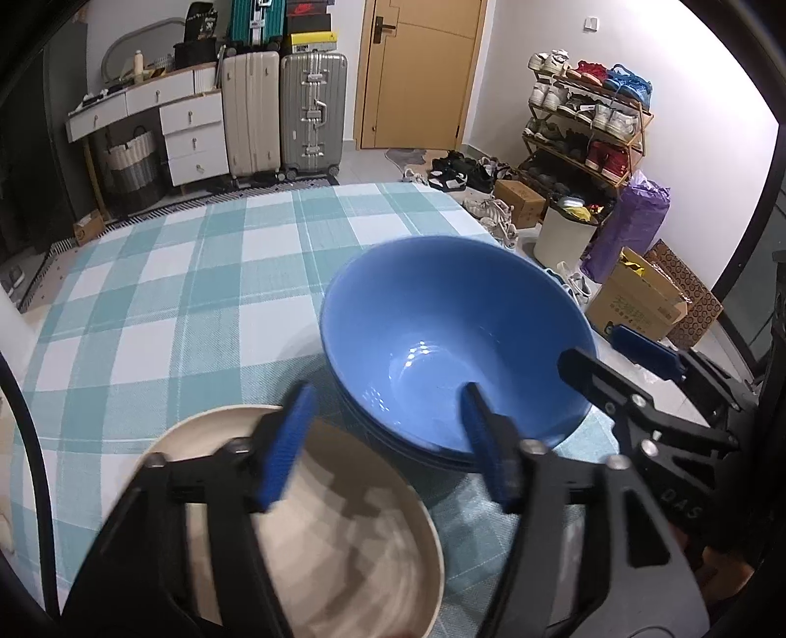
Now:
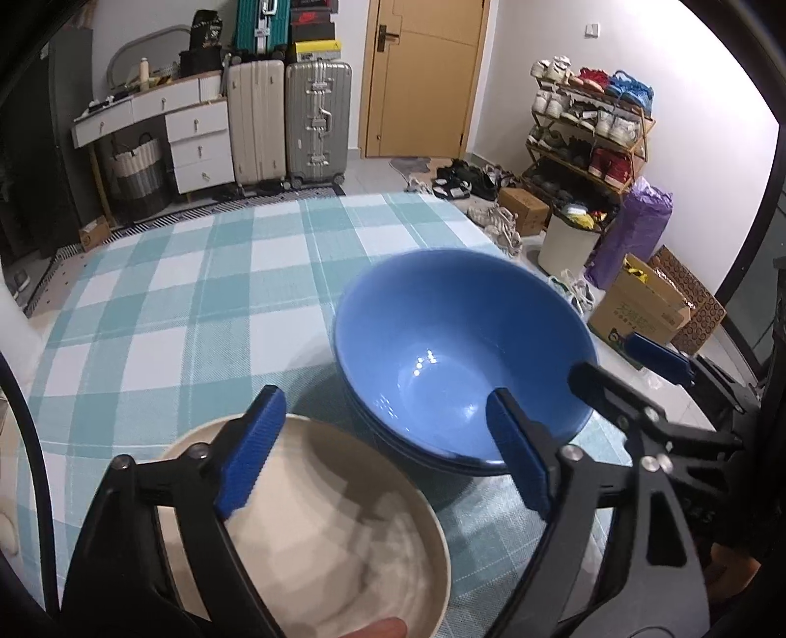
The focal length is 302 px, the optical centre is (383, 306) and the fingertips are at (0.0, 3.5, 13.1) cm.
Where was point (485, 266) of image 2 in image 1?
[479, 254]
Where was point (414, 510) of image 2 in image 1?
[405, 507]
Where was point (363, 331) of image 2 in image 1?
[353, 320]
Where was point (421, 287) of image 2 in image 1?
[413, 275]
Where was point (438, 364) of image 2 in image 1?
[431, 355]
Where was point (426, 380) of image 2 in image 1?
[418, 371]
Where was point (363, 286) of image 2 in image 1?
[354, 273]
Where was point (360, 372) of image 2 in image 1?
[349, 363]
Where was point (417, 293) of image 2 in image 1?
[410, 281]
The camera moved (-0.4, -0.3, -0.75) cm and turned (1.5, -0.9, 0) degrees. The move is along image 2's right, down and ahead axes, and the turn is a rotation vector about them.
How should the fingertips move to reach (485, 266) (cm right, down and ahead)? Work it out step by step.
In image 1: (479, 254)
Lens distortion: small
Corrected for the turn = (479, 254) rotated by (-1.5, 0.9, 0) degrees = (484, 262)
Disparity in y = 262 - 266 = -4 px, too small to triangulate
Depth ~ 27.2 cm
Right of the camera ~ 9.6 cm
Down from the camera ~ -3.7 cm
From the fingertips = (right, down, depth) - fingertips = (9.6, -3.7, 27.2) - (0.0, 3.5, 13.1) = (9.6, -7.2, 14.1) cm
Between the fingers? no
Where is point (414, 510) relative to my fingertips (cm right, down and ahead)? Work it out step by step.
In image 1: (405, 507)
Lens distortion: too large to triangulate
Depth ~ 17.4 cm
Right of the camera ~ 2.1 cm
Down from the camera ~ 14.3 cm
From the fingertips = (right, down, depth) - fingertips = (2.1, 14.3, 17.4) - (0.0, 3.5, 13.1) = (2.1, 10.8, 4.3) cm
Between the fingers? no
